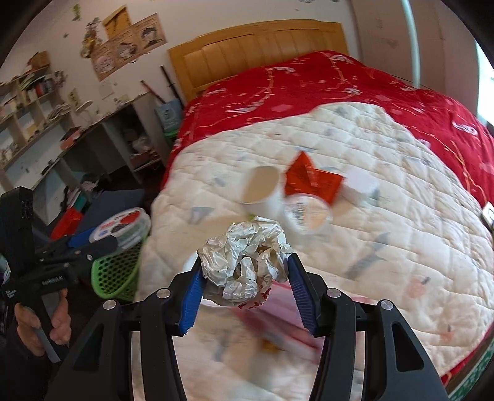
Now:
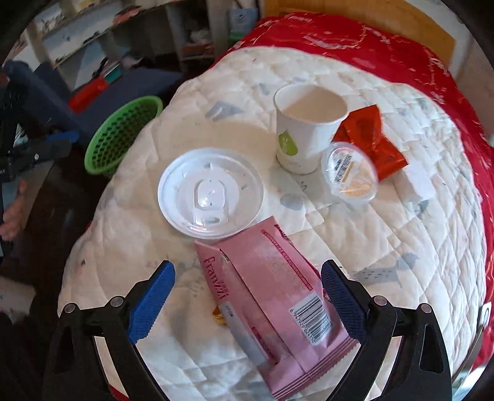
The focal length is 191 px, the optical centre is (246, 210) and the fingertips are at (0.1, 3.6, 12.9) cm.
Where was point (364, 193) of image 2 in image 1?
[323, 220]
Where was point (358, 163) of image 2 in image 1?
[307, 203]
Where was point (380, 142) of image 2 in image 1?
[317, 176]
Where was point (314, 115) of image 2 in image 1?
[264, 190]
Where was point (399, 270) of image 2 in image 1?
[377, 251]
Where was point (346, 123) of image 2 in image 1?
[289, 179]
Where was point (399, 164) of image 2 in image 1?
[338, 183]
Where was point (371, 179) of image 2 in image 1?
[323, 208]
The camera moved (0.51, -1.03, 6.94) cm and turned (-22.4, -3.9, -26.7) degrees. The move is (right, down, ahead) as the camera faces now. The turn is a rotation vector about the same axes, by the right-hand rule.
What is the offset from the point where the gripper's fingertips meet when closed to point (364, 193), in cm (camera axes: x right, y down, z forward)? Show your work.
Same point in image 1: (323, 220)
Lens distortion: too large to triangulate
Depth ~ 16.4 cm
Right of the camera ~ 11.8 cm
Down from the camera ~ -1.6 cm
From the fingertips = (right, down, depth) - fingertips = (11.8, -1.6, 16.4) - (0.1, 3.6, 12.9) = (11.7, -5.2, 3.5) cm
Between the fingers? no
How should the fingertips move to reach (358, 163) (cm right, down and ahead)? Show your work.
Same point in image 1: (307, 203)
Lens distortion: too large to triangulate
Depth ~ 17.1 cm
Right of the camera ~ 11.8 cm
Down from the camera ~ -5.0 cm
From the fingertips = (right, down, depth) - fingertips = (11.8, -5.0, 17.1) - (0.1, 3.6, 12.9) = (11.7, -8.6, 4.2) cm
Between the fingers? no
